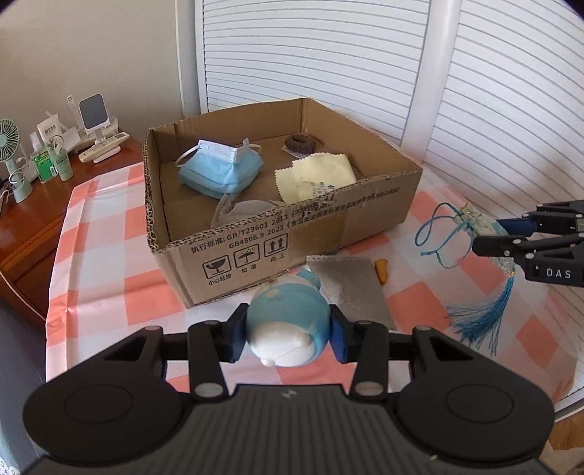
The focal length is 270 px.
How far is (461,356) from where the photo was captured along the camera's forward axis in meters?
0.068

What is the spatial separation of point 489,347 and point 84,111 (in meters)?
0.803

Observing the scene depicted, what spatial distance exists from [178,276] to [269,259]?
73mm

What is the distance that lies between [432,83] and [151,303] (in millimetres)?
492

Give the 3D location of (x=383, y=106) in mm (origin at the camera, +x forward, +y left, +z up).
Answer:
(467, -186, 273)

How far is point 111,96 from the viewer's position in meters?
0.624

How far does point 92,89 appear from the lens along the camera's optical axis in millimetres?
559

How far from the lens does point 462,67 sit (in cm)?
29.3

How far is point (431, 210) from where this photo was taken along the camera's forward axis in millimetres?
315

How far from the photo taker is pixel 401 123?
0.463 meters

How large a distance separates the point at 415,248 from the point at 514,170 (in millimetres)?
268

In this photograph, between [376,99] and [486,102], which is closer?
[486,102]

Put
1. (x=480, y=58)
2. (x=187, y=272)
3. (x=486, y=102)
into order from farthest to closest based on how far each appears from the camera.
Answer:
(x=486, y=102)
(x=480, y=58)
(x=187, y=272)

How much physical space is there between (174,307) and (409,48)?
0.530 m

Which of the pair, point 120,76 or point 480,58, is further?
point 120,76

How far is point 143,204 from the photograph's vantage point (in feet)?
1.006

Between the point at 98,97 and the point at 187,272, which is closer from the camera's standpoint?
the point at 187,272

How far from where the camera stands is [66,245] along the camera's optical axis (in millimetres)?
253

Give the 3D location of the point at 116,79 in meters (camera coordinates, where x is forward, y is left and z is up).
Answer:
(0.602, 0.533, 0.511)

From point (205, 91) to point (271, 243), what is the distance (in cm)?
85.7

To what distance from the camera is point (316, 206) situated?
0.200m

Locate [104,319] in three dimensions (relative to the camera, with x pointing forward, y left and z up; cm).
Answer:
(19.7, 16.5, -6.7)

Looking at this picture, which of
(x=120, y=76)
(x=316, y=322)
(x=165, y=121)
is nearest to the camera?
(x=316, y=322)
